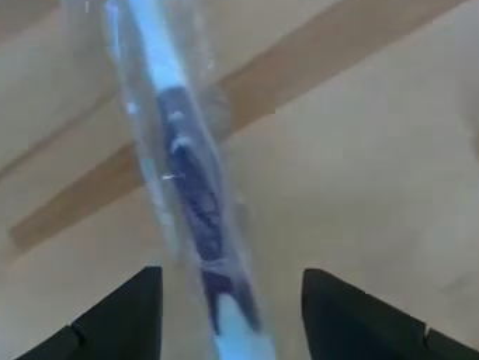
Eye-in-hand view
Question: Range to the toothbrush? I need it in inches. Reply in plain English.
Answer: 4.6 inches or so.

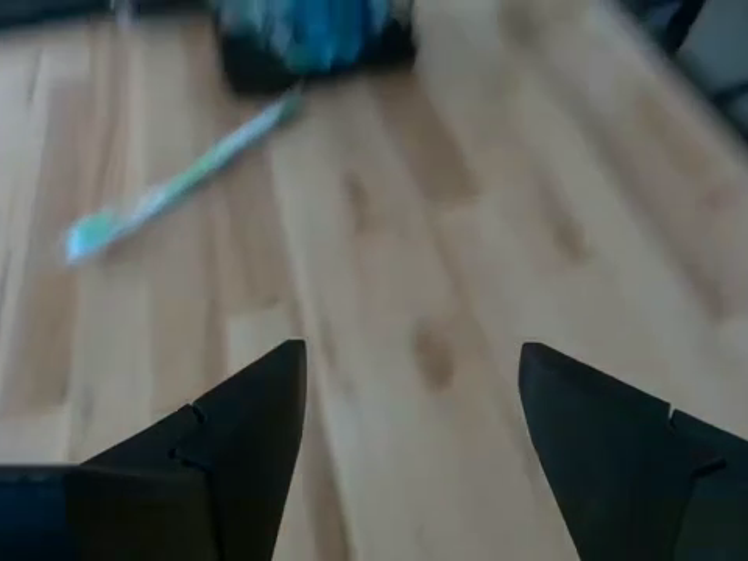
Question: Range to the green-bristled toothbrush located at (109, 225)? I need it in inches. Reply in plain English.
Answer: 13.0 inches or so.

